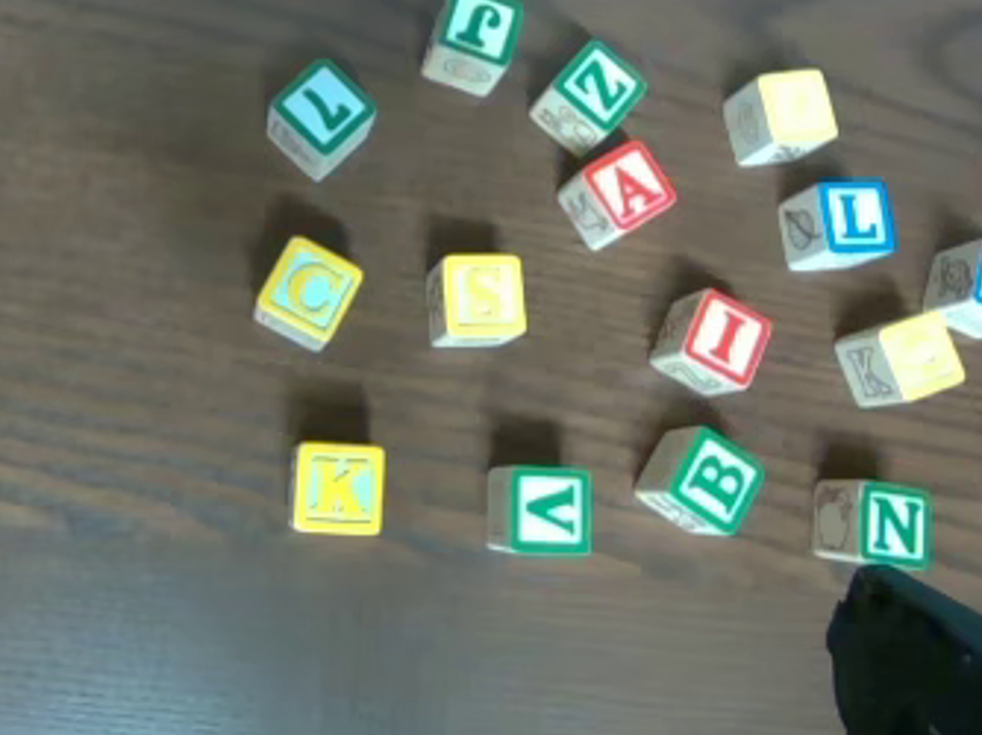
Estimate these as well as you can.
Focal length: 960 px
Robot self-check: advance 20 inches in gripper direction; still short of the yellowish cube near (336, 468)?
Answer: nope
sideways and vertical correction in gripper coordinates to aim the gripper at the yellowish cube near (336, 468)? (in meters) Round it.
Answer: 0.01 meters left, then 0.13 meters down
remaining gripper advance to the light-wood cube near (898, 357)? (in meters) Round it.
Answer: 0.25 meters
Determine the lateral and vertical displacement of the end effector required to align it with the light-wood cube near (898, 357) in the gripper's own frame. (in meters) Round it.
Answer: 0.21 meters right, then 0.12 meters down
